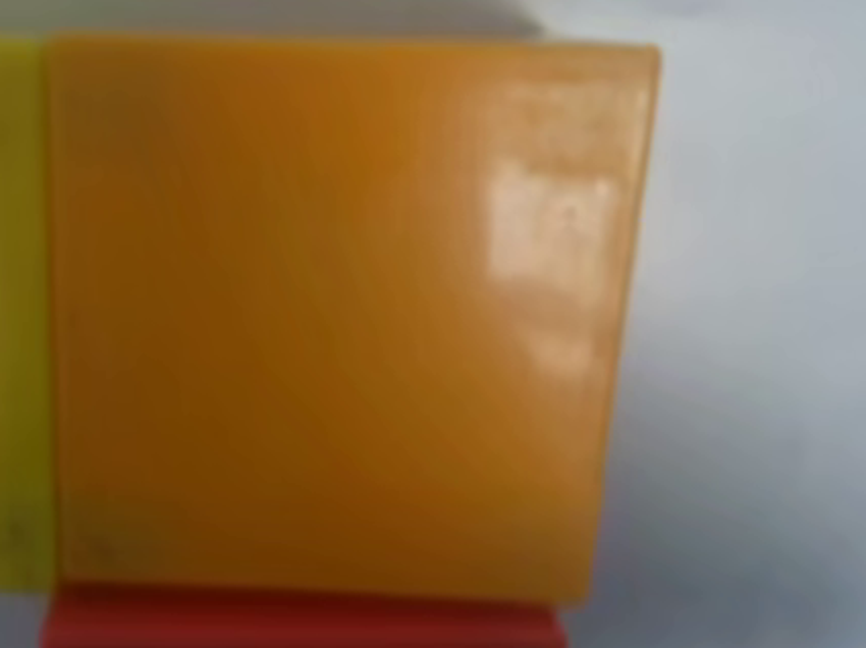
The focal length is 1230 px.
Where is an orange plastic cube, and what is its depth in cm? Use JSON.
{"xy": [343, 257], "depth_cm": 9.1}
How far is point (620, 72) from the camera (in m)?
0.087
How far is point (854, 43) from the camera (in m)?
0.118
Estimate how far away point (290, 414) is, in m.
0.094
